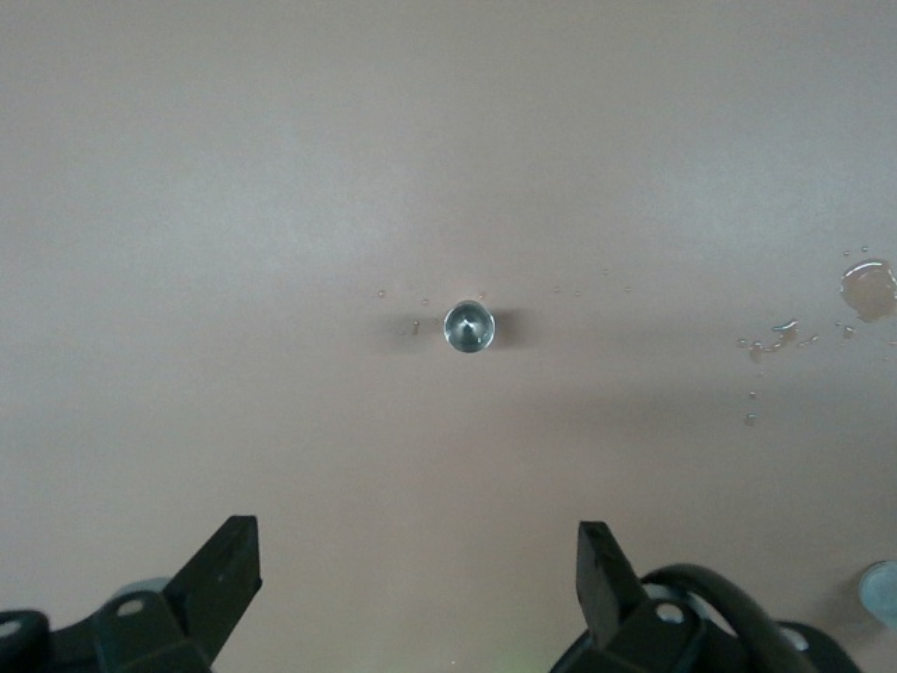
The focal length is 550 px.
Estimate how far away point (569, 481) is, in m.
0.657
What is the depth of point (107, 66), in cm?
60.1
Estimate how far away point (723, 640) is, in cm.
10.8
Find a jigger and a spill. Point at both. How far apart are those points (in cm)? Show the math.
Jigger: pixel (470, 327), depth ≈ 51.9 cm
Spill: pixel (869, 288), depth ≈ 61.7 cm
Offset across the image ≈ 46.4 cm
Depth offset = 61.7 - 51.9 = 9.8 cm
Distance = √(offset across the image² + depth offset²) = √(46.4² + 9.8²) = 47.4 cm
